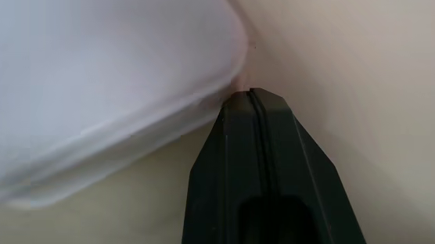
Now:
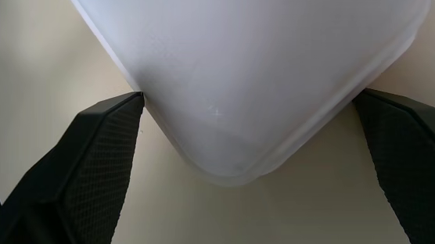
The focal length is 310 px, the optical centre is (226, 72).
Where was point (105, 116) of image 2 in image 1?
on the gripper
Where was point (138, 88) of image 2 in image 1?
out of view
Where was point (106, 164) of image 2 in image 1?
on the gripper
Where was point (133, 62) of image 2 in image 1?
out of view
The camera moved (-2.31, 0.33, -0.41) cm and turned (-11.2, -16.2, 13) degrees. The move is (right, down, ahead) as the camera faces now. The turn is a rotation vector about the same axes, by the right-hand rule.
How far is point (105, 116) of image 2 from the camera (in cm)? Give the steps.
In image 1: it moves with the camera, so can't triangulate
Depth by eye ≈ 7.3 cm
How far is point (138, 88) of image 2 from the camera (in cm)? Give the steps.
In image 1: out of view, so can't triangulate
Depth by eye ≈ 10.3 cm
